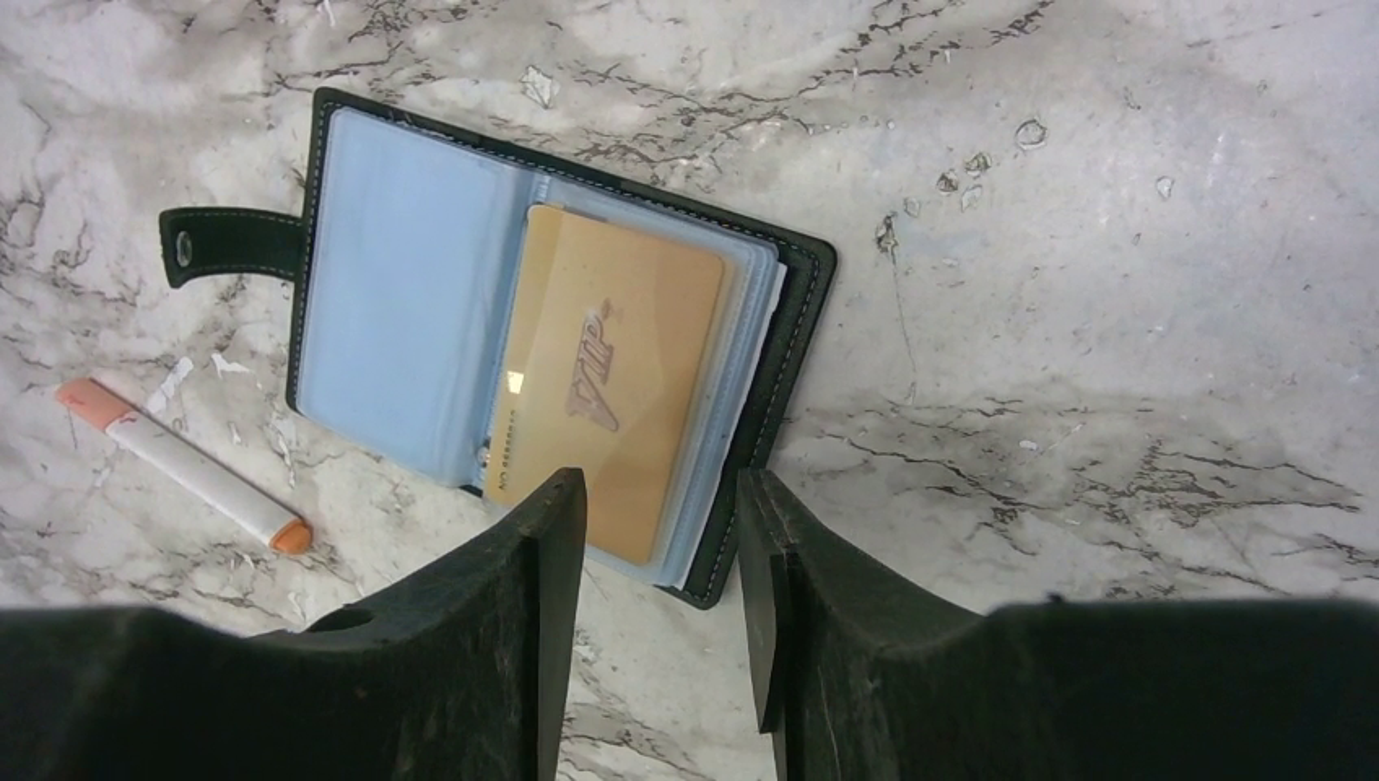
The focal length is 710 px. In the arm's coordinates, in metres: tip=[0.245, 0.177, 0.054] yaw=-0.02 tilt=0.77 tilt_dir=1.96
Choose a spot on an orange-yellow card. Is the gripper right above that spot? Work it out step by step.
Orange-yellow card: at (615, 301)
Going straight down, the gripper lands at: (711, 446)
Gap right in the image ≈ -0.025 m
Gap up in the image ≈ 0.037 m
Image right, in the arm's axes = (cos(yaw), sin(yaw)) = (cos(-0.02), sin(-0.02)) = (1.000, -0.020)
Image up, in the arm's axes = (-sin(yaw), cos(yaw)) = (0.020, 1.000)
Move = gap right · image right + gap up · image up = -0.025 · (1.000, -0.020) + 0.037 · (0.020, 1.000) = (-0.024, 0.037) m
New position = tip + move = (0.245, 0.177) + (-0.024, 0.037) = (0.221, 0.214) m
Distance to move = √((-0.024)² + 0.037²) = 0.044 m
Lined up (within 0.02 m)? 0.044 ≥ 0.02, so no
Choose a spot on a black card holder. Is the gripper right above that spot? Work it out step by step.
Black card holder: at (217, 239)
Going straight down, the gripper lands at: (711, 446)
Gap right in the image ≈ -0.152 m
Gap up in the image ≈ 0.053 m
Image right, in the arm's axes = (cos(yaw), sin(yaw)) = (cos(-0.02), sin(-0.02)) = (1.000, -0.020)
Image up, in the arm's axes = (-sin(yaw), cos(yaw)) = (0.020, 1.000)
Move = gap right · image right + gap up · image up = -0.152 · (1.000, -0.020) + 0.053 · (0.020, 1.000) = (-0.151, 0.056) m
New position = tip + move = (0.245, 0.177) + (-0.151, 0.056) = (0.094, 0.233) m
Distance to move = √((-0.151)² + 0.056²) = 0.161 m
Lined up (within 0.02 m)? 0.161 ≥ 0.02, so no
